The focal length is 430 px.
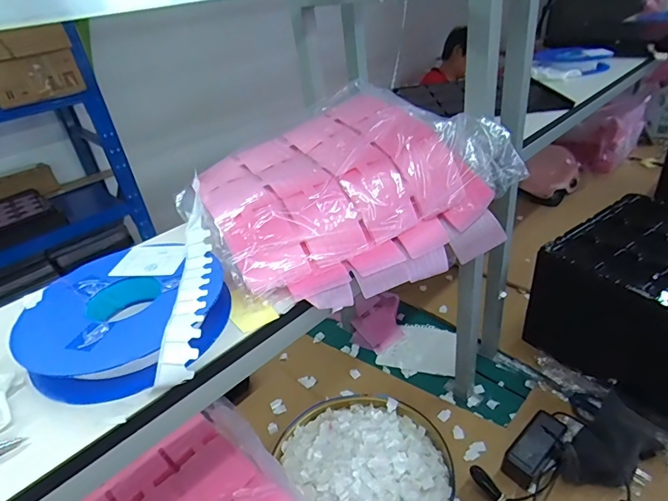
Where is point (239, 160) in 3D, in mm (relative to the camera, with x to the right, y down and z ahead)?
(-142, -135, 642)

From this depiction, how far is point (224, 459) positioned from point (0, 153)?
2161 mm

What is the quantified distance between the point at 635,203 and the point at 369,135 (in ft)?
2.272

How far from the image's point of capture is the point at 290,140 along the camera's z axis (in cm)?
66.5

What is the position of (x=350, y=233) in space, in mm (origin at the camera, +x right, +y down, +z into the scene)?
(20, -21, 514)

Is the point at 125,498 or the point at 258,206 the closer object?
the point at 258,206

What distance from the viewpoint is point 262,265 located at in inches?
18.57

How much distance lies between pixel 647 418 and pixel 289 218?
2.459ft

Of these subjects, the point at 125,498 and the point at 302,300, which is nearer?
the point at 302,300

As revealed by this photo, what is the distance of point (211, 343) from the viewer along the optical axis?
42.4 cm

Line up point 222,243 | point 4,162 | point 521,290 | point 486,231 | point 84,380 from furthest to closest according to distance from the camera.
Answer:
point 4,162, point 521,290, point 486,231, point 222,243, point 84,380

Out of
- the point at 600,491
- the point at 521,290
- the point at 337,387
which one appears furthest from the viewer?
the point at 521,290

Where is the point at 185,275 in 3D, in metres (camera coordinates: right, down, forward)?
(-0.163, 0.027, 0.470)

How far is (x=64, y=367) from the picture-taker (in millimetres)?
376

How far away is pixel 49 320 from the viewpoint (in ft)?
1.413

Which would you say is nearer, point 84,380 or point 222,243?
point 84,380

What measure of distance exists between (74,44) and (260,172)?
145.1 cm

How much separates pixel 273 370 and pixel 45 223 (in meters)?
1.511

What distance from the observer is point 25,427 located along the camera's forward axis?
0.373m

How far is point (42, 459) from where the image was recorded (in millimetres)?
342

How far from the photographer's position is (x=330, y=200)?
1.715 feet

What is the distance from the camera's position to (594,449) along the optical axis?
0.706 metres

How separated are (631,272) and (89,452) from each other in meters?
0.919
